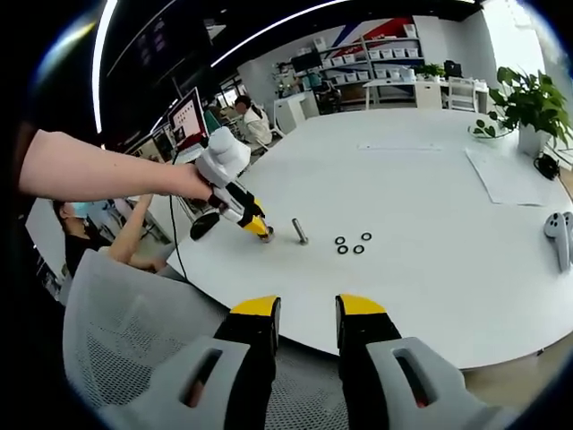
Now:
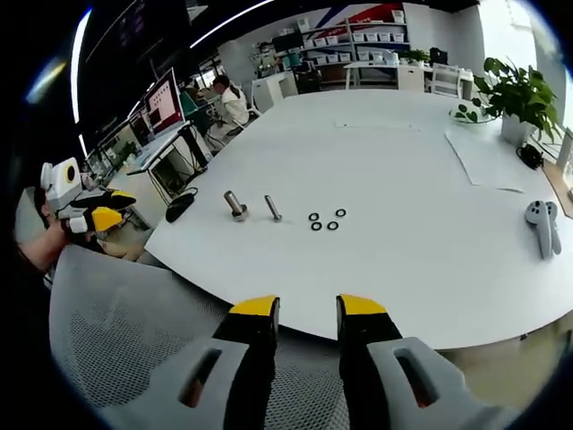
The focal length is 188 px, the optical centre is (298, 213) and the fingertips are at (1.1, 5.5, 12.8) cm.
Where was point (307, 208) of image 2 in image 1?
[333, 231]
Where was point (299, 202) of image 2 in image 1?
[324, 224]
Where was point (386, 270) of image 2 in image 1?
[409, 293]
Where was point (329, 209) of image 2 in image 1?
[355, 232]
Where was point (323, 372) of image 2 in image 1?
[329, 387]
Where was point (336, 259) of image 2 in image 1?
[361, 282]
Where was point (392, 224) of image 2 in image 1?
[416, 246]
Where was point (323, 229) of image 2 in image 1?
[349, 252]
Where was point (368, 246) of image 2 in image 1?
[392, 269]
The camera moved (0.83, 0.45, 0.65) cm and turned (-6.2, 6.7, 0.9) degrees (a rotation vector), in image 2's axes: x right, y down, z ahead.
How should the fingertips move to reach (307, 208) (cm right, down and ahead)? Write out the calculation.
Same point in image 1: (333, 231)
Lens distortion: small
Corrected for the turn = (333, 231) rotated by (6.2, -6.7, -0.9) degrees = (311, 210)
Shift in x = 311 - 307 = 4 px, too small to triangulate
Depth ~ 36.5 cm
Right of the camera = (x - centre x) * depth / focal length = (307 - 298) * 36.5 / 188 = 1.7 cm
Down from the camera = (y - centre y) * depth / focal length = (208 - 213) * 36.5 / 188 = -1.0 cm
Offset = (right, down, depth) - fingertips = (1.7, -1.0, 36.5) - (1.1, 5.5, 12.8) = (0.6, -6.5, 23.7) cm
If I closed now, would that point be between the fingertips? no
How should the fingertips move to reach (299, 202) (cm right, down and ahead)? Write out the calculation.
Same point in image 1: (324, 224)
Lens distortion: small
Corrected for the turn = (324, 224) rotated by (6.2, -6.7, -0.9) degrees = (302, 203)
Shift in x = 302 - 299 = 3 px, too small to triangulate
Depth ~ 38.0 cm
Right of the camera ~ 0.3 cm
Down from the camera ~ -2.1 cm
Offset = (right, down, depth) - fingertips = (0.3, -2.1, 38.0) - (1.1, 5.5, 12.8) = (-0.8, -7.6, 25.2) cm
If I closed now, would that point be between the fingertips? no
